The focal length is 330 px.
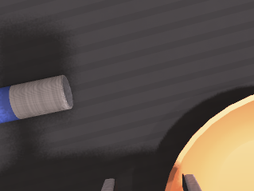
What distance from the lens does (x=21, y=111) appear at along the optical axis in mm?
197

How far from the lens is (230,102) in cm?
21.4

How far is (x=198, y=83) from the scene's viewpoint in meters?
0.21

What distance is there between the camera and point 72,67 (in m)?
0.21

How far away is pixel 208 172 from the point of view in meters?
0.22
